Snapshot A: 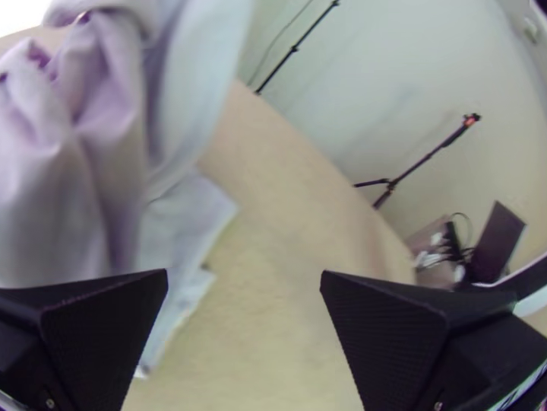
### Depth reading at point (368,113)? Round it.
About 5 feet from the camera.

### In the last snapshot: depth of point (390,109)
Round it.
Around 5 feet.

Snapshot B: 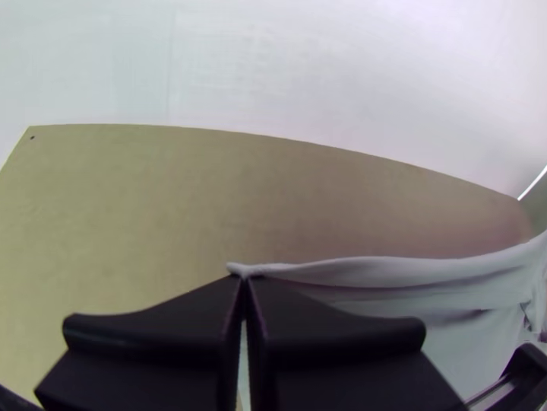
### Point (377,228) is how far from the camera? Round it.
I'd say 1 foot.

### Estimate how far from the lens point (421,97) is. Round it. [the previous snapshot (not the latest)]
Roughly 4 feet.

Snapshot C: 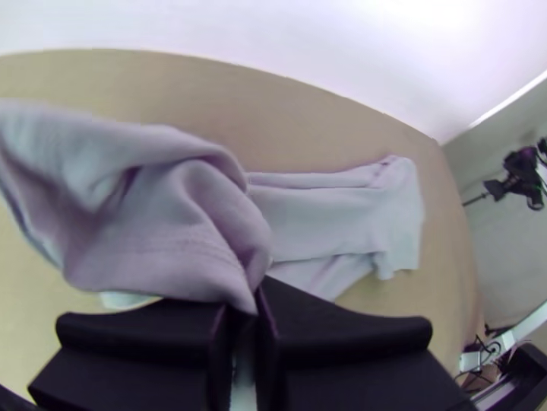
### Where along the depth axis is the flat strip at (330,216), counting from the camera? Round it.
1 foot, roughly.

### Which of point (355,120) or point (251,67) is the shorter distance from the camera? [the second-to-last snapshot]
Point (251,67) is nearer the lens.

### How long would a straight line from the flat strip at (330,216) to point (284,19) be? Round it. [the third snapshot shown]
Estimated: 1 foot.

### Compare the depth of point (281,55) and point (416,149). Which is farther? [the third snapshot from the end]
The more distant is point (416,149).

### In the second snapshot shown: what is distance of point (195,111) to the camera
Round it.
Maybe 1 foot.

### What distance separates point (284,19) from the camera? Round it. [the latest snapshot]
1 foot from the camera.

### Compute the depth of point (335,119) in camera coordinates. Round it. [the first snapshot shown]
Its depth is about 5 feet.

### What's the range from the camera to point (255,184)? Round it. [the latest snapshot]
The depth is 1 foot.

